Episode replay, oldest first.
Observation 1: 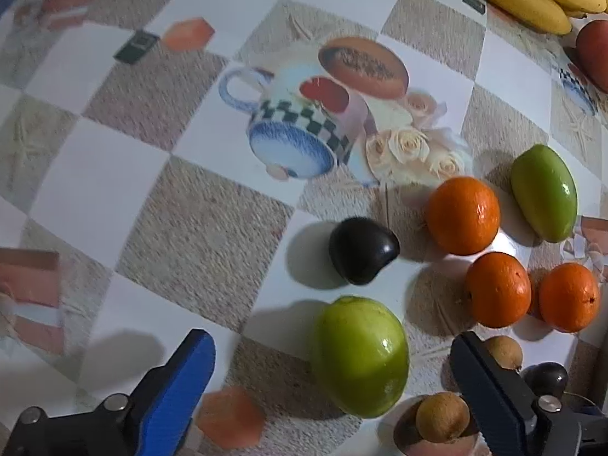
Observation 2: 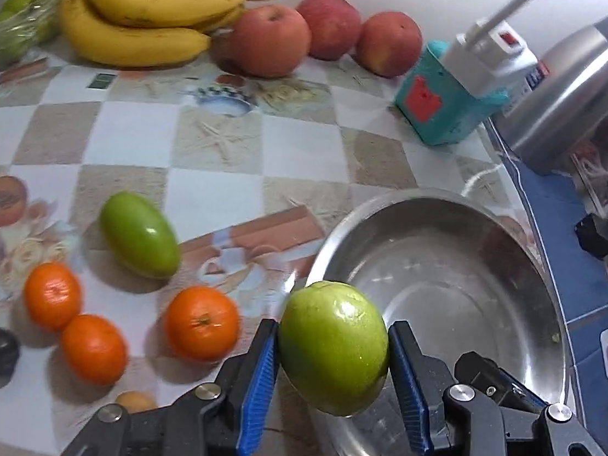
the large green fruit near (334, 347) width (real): 3.6 centimeters
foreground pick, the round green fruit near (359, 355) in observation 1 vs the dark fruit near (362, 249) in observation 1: the round green fruit
